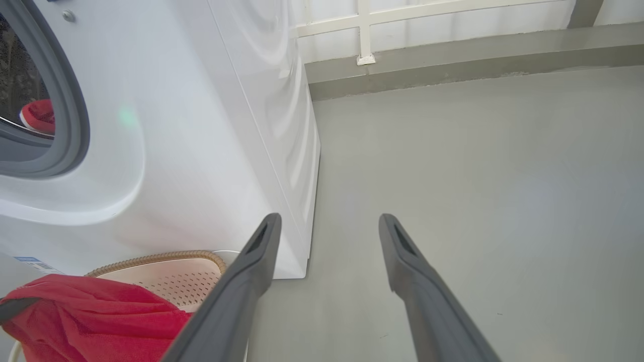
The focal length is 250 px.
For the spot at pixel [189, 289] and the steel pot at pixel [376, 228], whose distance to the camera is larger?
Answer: I can't spot any steel pot.
